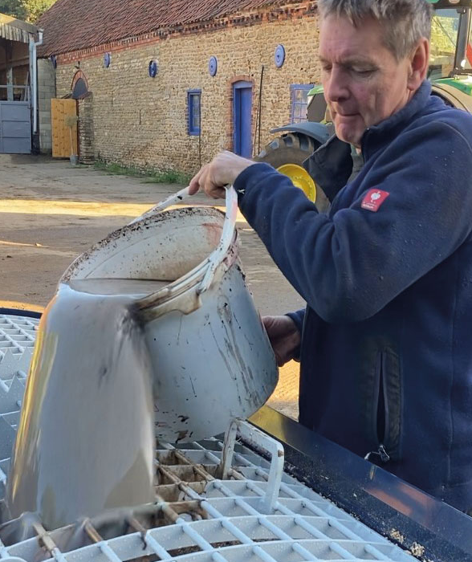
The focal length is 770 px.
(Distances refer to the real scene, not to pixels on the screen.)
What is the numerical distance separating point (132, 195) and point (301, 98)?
366cm

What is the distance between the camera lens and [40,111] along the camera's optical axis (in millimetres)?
24415

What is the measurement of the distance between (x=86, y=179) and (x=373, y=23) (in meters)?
17.3

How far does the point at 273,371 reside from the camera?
155cm

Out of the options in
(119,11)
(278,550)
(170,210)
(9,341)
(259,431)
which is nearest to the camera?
(278,550)

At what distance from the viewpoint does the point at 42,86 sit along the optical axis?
79.7 feet

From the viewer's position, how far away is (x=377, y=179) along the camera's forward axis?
1.37 meters

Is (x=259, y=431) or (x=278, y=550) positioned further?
(x=259, y=431)

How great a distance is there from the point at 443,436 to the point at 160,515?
0.56 m

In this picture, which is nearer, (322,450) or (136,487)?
(136,487)

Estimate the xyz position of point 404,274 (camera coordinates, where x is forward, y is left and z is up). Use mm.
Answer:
(1284, -283, 10)

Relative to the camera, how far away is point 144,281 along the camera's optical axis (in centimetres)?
162

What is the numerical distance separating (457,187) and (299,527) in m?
0.63

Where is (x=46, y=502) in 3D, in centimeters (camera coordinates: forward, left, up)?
(120, 30, -35)

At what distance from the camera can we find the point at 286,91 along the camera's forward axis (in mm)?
14217

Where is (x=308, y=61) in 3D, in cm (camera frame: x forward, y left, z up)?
(1347, -127, 384)

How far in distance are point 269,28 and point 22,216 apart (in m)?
6.41

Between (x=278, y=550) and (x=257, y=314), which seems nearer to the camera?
(x=278, y=550)

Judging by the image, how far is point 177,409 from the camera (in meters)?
1.39

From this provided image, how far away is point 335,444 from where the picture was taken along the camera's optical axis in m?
1.50

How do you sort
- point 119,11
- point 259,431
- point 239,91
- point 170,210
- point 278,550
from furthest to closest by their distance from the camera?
point 119,11 → point 239,91 → point 170,210 → point 259,431 → point 278,550

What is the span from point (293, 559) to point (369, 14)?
921 mm

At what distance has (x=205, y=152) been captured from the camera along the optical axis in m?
17.2
